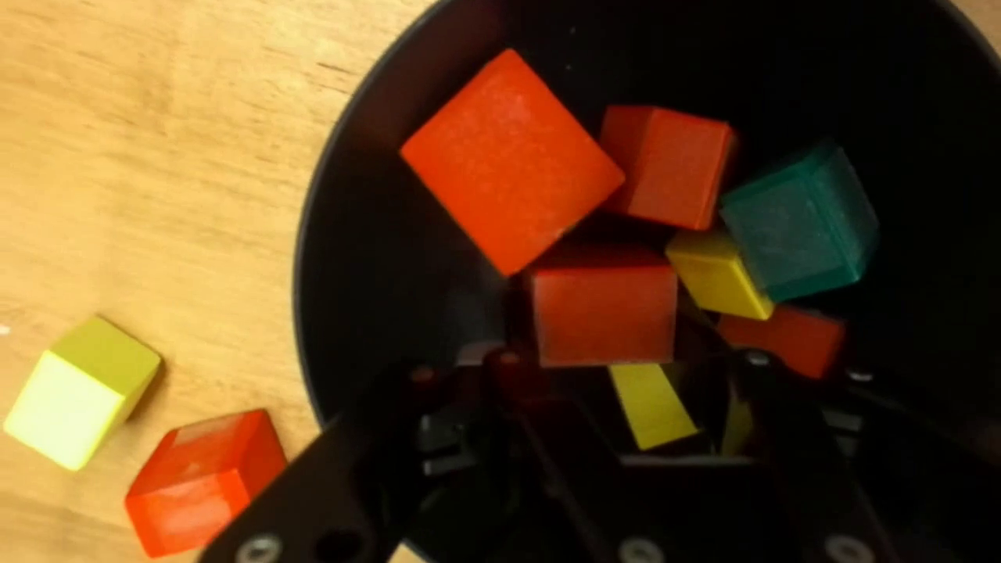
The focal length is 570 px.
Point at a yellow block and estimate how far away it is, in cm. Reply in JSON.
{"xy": [95, 370], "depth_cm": 18.3}
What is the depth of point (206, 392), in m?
0.211
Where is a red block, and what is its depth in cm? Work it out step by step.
Position in the image: (669, 145)
Opposite edges: (650, 219), (674, 111)
Apparent size = √((674 - 650)² + (219 - 111)²) = 111 px
Actual size ≈ 2.9 cm
Depth = focal length · actual size / apparent size = 570 · 2.9 / 111 = 14.9 cm
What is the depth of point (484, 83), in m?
0.146
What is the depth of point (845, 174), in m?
0.156
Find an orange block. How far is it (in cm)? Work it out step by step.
Position in the image: (505, 157)
Opposite edges: (453, 98), (568, 229)
Apparent size = √((568 - 453)² + (229 - 98)²) = 174 px
Actual size ≈ 4.5 cm
Depth = focal length · actual size / apparent size = 570 · 4.5 / 174 = 14.7 cm
